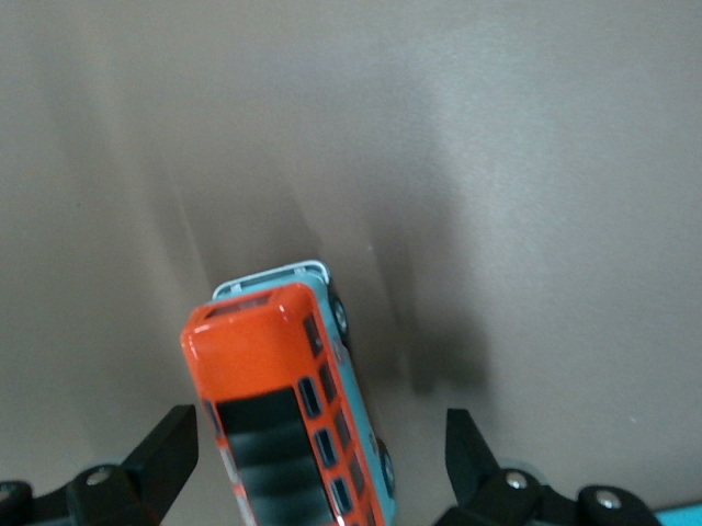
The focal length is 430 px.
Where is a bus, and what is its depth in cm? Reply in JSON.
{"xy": [305, 459], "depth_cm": 13.6}
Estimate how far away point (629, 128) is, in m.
0.16
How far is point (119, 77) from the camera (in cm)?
17.9
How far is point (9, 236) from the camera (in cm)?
19.7
